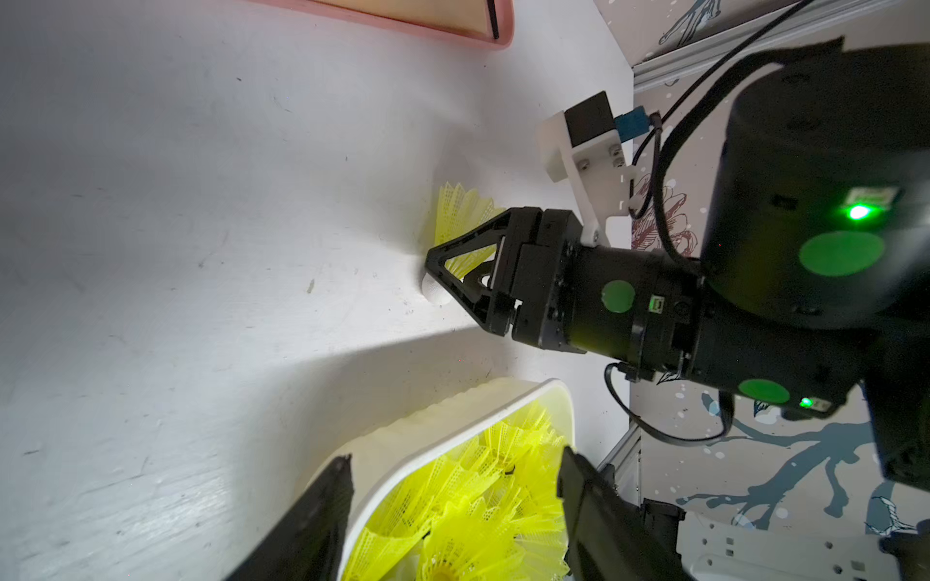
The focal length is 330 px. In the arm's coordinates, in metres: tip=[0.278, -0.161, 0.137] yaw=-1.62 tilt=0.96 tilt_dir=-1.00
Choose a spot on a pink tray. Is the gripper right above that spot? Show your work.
Pink tray: at (488, 43)
Going straight down, the gripper lands at: (291, 390)
Gap right in the picture ≈ 0.159 m
Gap up in the picture ≈ 0.258 m
Picture right, in the arm's axes = (cos(yaw), sin(yaw)) = (cos(-1.62), sin(-1.62)) = (-0.049, -0.999)
Picture up, in the arm's axes = (-sin(yaw), cos(yaw)) = (0.999, -0.049)
Move = gap right * picture right + gap up * picture up = 0.159 * (-0.049, -0.999) + 0.258 * (0.999, -0.049) = (0.250, -0.171) m
Target = tip + move = (0.278, -0.161) + (0.250, -0.171) = (0.528, -0.332) m
Length of the move = sqrt(0.250^2 + (-0.171)^2) = 0.303 m
Lined up (within 0.02 m)? 0.303 >= 0.02, so no
